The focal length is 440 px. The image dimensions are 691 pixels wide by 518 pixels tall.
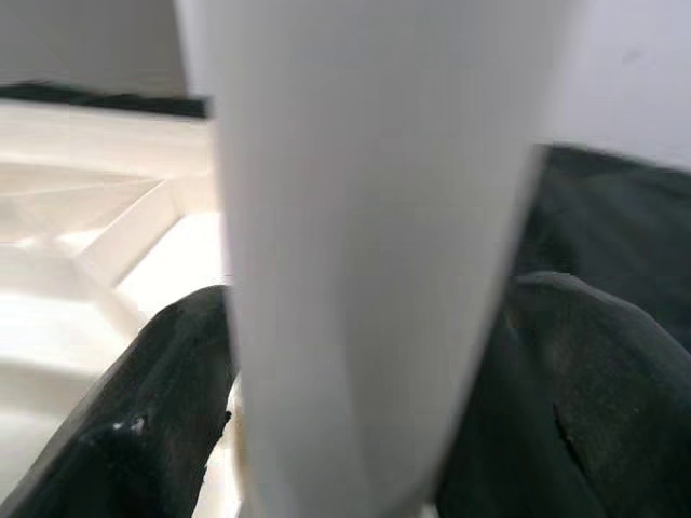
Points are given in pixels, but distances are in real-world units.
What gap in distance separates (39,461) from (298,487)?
36 mm

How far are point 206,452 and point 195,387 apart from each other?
0.039ft

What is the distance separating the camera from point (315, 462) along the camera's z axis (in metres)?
0.068

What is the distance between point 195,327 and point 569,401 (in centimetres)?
6.3

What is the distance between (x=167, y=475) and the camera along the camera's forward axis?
0.199 feet

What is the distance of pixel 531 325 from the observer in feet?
0.275

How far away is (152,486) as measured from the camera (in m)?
0.059

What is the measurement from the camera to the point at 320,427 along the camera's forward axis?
0.216ft

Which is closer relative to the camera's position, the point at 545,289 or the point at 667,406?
the point at 667,406

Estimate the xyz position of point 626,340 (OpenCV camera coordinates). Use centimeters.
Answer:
(4.2, 1.3, 6.6)

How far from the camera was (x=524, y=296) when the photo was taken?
85 millimetres

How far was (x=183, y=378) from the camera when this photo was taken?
0.215 ft

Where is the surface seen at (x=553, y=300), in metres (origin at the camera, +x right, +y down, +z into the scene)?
(0.038, 0.008, 0.080)

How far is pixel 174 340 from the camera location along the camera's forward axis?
67 mm

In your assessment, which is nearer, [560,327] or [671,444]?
[671,444]
